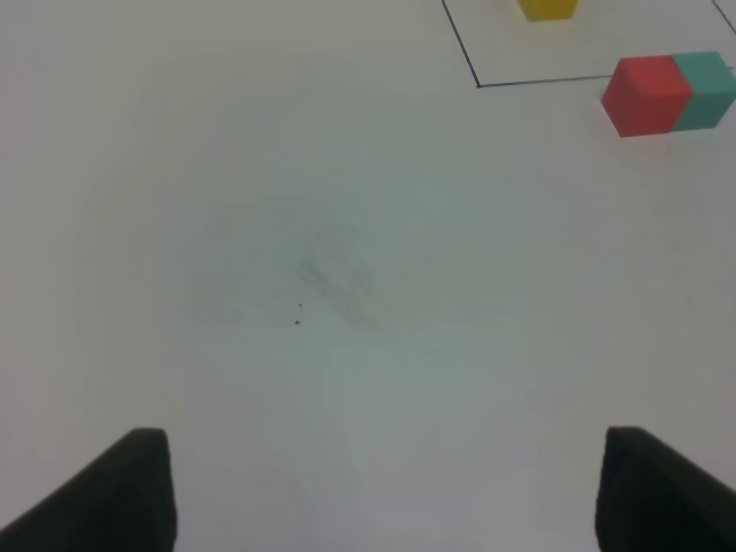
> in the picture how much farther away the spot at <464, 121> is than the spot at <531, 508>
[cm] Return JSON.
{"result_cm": 15.4}
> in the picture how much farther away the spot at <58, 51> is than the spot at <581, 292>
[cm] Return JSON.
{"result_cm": 7.9}
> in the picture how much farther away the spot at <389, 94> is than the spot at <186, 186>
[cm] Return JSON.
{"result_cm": 6.7}
